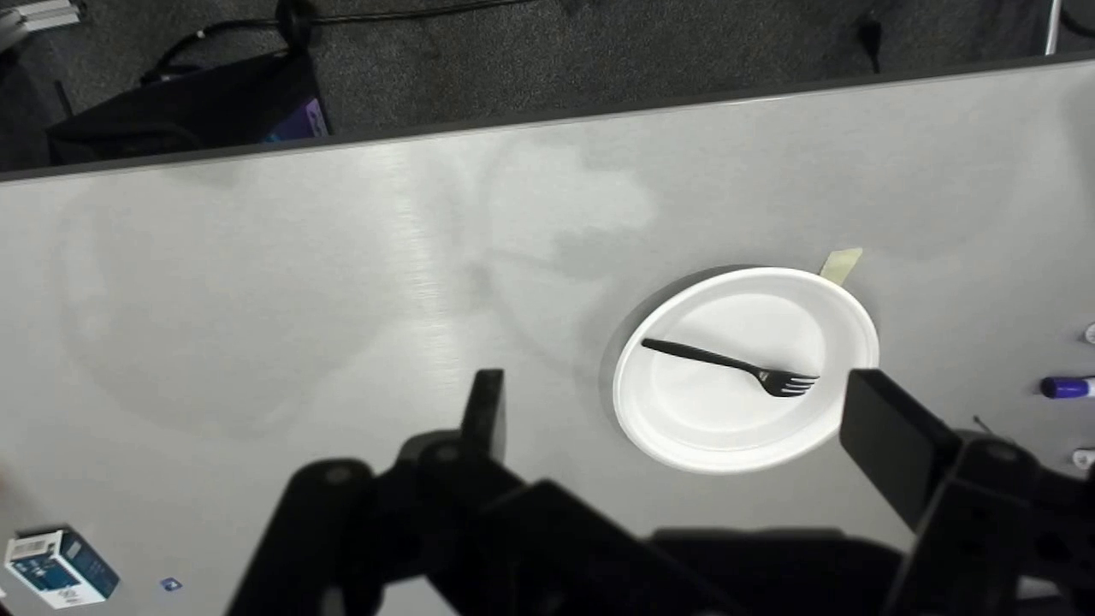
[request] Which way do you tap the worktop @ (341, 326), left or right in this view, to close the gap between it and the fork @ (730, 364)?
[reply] Right
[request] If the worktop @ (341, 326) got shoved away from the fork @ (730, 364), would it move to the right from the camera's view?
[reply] No
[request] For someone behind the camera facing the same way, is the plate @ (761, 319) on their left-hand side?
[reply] No
